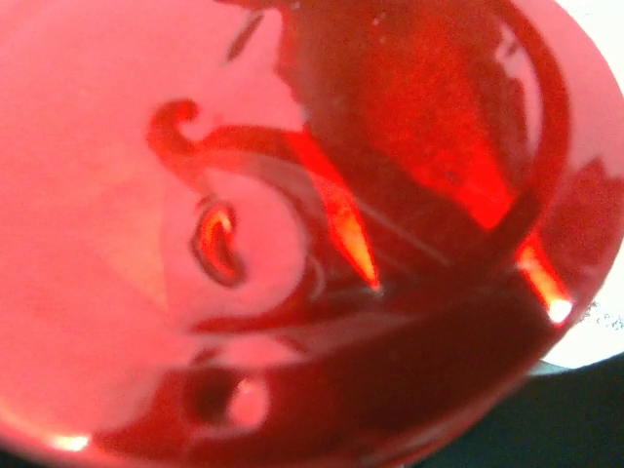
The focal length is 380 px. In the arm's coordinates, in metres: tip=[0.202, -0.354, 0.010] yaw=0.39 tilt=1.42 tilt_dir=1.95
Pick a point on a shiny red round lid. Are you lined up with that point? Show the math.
Shiny red round lid: at (302, 228)
Going straight down, the gripper lands at: (297, 291)
Offset right in the image ≈ 0.002 m
Offset up in the image ≈ 0.028 m
Image right, in the arm's axes = (cos(yaw), sin(yaw)) = (cos(0.39), sin(0.39)) = (0.925, 0.380)
Image up, in the arm's axes = (-sin(yaw), cos(yaw)) = (-0.380, 0.925)
Move = offset right * image right + offset up * image up = 0.002 * (0.925, 0.380) + 0.028 * (-0.380, 0.925) = (-0.009, 0.027) m
New position = tip + move = (0.202, -0.354) + (-0.009, 0.027) = (0.193, -0.327) m
Length of the move = sqrt((-0.009)^2 + 0.027^2) = 0.028 m
Lined up (within 0.02 m)? 0.028 >= 0.02, so no
